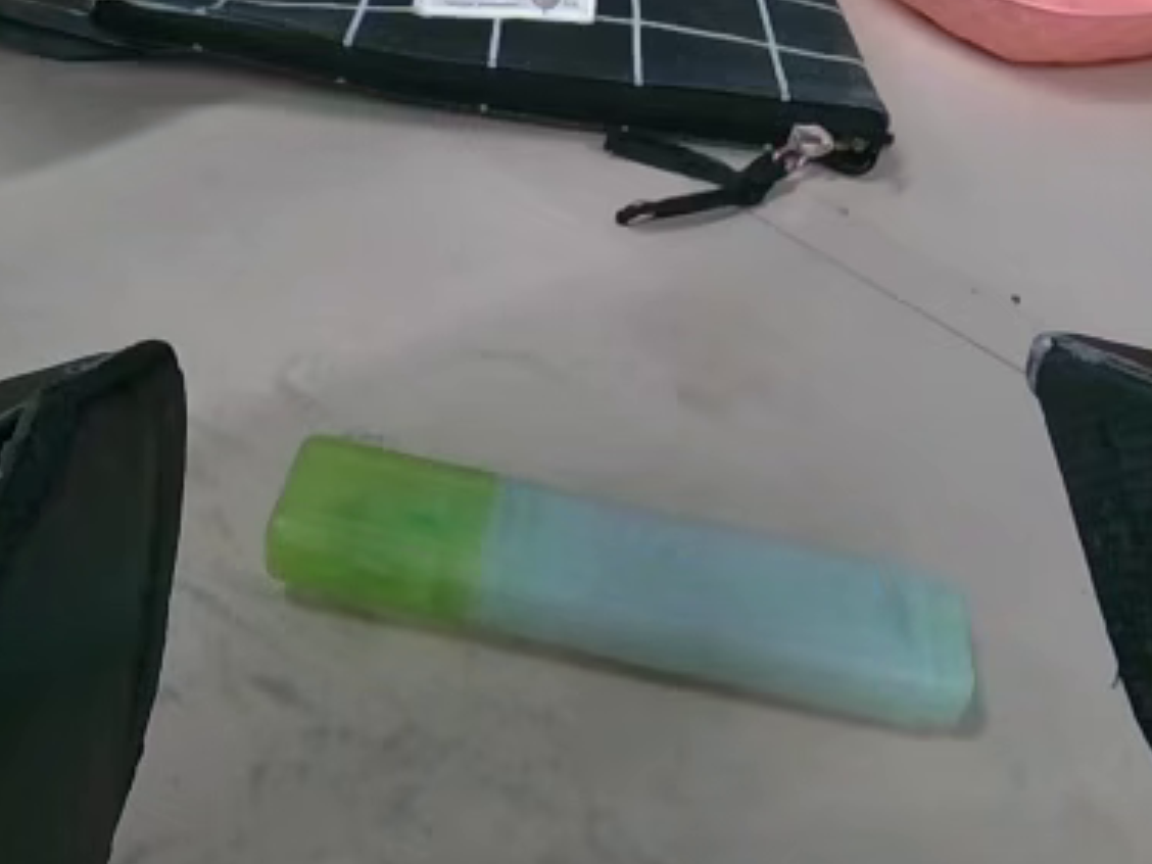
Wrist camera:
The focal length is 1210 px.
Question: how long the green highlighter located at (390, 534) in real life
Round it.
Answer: Taking its longest dimension, the green highlighter located at (390, 534) measures about 11 cm.

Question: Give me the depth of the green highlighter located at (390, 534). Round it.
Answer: The distance from the camera to the green highlighter located at (390, 534) is 19 cm.

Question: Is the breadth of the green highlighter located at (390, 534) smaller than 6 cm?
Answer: yep

